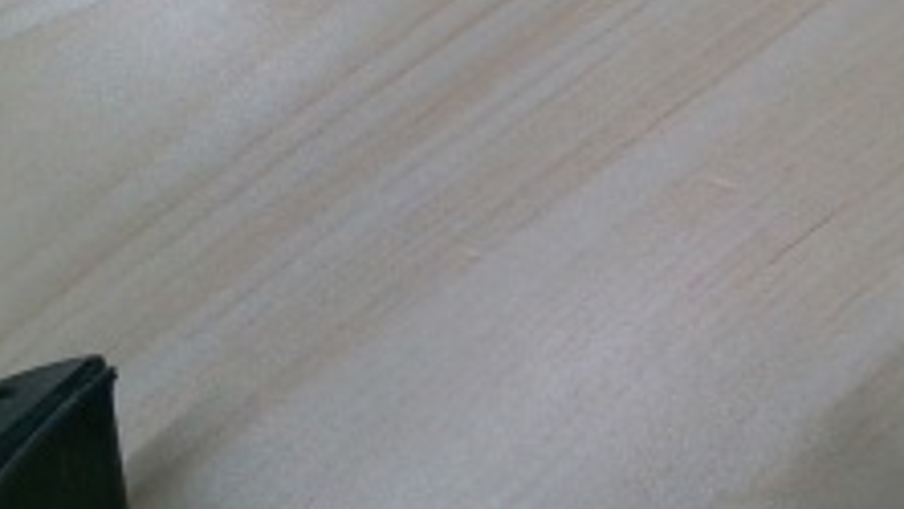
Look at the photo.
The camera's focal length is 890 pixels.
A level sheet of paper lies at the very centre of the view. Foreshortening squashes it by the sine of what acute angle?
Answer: around 60°
